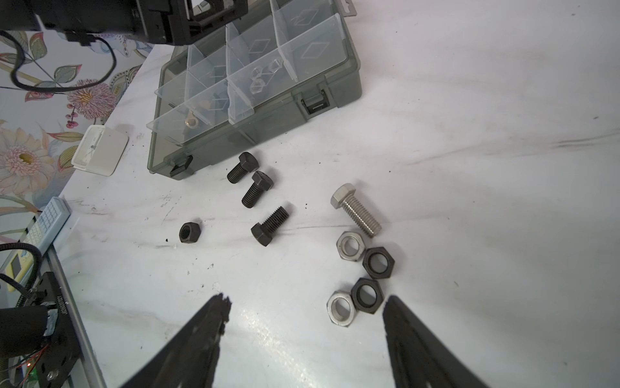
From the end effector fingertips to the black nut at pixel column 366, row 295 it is 116 millimetres.
